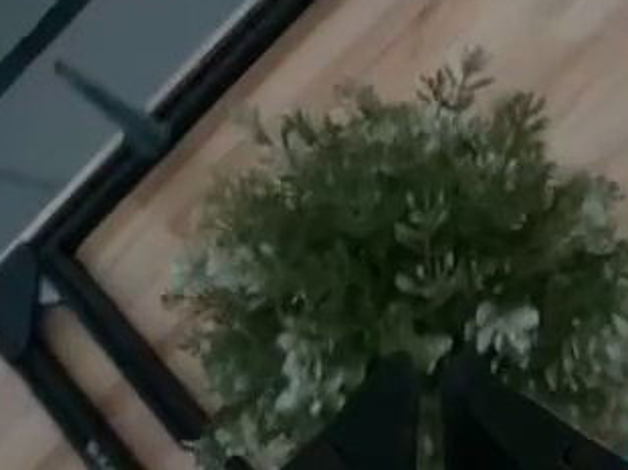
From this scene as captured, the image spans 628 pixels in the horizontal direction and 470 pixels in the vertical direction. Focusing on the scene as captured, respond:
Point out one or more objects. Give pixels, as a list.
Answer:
- bushy plant (425, 271)

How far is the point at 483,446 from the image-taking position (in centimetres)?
7.5

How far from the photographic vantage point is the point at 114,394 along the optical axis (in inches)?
16.81

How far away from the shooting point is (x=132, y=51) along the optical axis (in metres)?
1.59

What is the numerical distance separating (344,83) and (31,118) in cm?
139.8

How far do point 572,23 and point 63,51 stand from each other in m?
1.50

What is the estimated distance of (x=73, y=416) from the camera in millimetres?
422

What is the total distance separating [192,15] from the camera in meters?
1.57

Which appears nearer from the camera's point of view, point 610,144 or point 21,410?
point 610,144

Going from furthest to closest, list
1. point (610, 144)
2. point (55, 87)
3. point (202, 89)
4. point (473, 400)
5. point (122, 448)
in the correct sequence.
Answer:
point (55, 87) > point (202, 89) > point (122, 448) > point (610, 144) > point (473, 400)

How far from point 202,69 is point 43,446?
27.3 cm

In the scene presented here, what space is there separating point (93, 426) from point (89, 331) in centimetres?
6.1

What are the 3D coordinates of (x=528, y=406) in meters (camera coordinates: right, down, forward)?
(0.028, 0.022, 0.081)

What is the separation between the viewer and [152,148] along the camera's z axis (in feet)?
1.47

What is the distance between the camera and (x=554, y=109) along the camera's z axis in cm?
39.4

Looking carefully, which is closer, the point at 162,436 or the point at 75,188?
the point at 162,436

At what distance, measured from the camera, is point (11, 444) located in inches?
17.50

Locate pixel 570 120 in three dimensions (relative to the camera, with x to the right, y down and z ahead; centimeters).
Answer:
(15.6, -7.0, 39.0)
